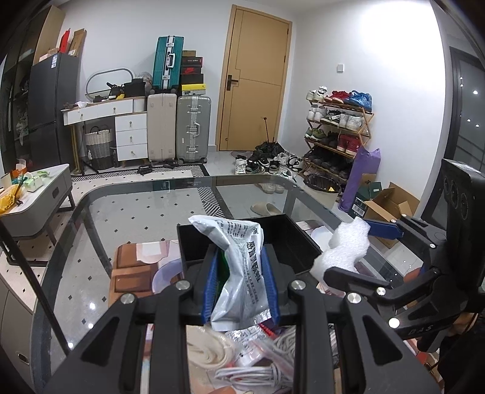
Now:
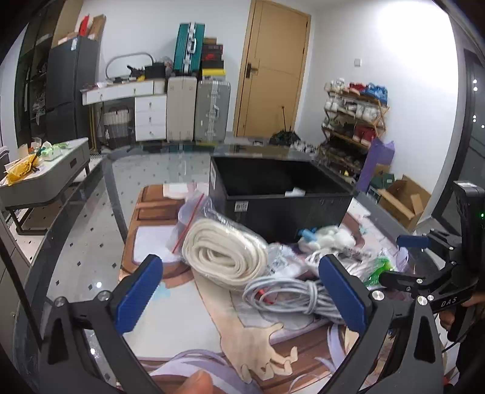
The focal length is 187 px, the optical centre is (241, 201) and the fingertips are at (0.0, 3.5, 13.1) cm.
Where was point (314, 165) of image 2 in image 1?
[289, 217]
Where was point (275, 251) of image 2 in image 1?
[244, 333]
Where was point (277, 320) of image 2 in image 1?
[248, 389]
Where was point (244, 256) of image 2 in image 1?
[211, 350]
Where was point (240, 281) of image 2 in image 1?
[210, 366]
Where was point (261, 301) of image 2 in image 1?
[231, 379]
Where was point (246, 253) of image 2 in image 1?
[213, 348]
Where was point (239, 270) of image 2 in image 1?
[209, 359]
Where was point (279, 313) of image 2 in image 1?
[249, 386]
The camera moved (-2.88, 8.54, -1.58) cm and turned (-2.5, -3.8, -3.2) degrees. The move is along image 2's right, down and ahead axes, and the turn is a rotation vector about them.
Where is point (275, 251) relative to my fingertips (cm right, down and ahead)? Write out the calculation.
In image 1: (244, 333)
Lens distortion: too large to triangulate
Estimated depth: about 19.1 cm
Right of the camera: about 3.6 cm
Down from the camera: about 5.3 cm
From the fingertips = (right, down, depth) - fingertips = (3.6, 5.3, 19.1) - (0.0, 3.5, 13.1) = (3.6, 1.8, 6.0) cm
Between the fingers? no
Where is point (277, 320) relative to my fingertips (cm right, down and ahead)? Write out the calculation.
In image 1: (248, 389)
Lens distortion: too large to triangulate
Estimated depth: about 14.6 cm
Right of the camera: about 3.3 cm
Down from the camera: about 11.1 cm
From the fingertips = (right, down, depth) - fingertips = (3.3, 11.1, 14.6) - (0.0, 3.5, 13.1) = (3.3, 7.6, 1.5) cm
Between the fingers? no
